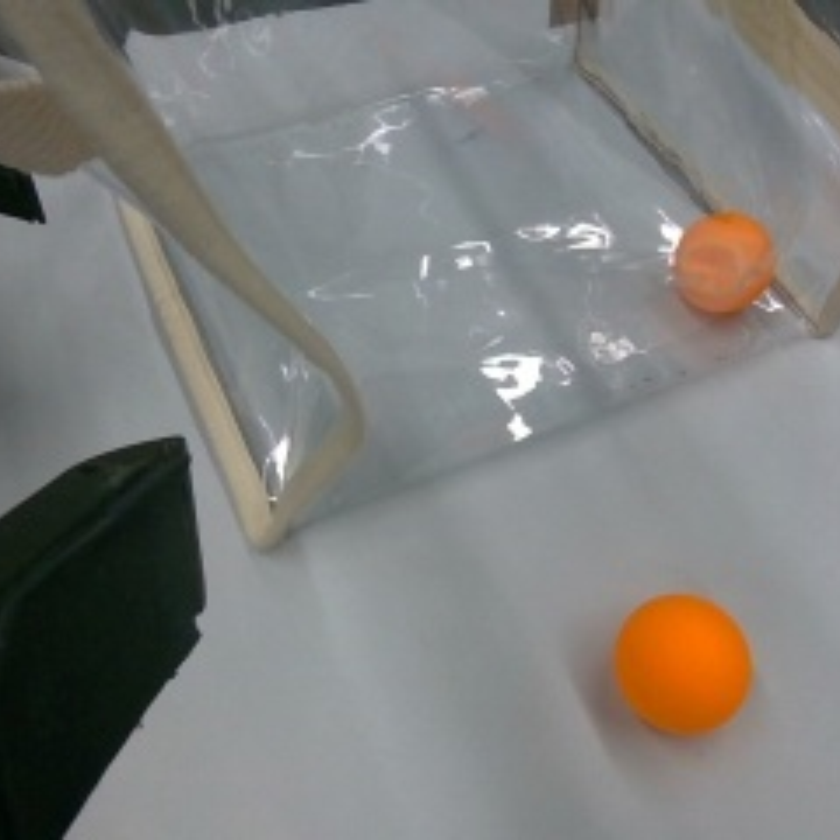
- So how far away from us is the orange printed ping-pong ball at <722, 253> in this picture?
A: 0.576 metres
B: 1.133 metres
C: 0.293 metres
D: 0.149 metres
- C
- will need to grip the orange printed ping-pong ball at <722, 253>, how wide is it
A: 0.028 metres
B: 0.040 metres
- B
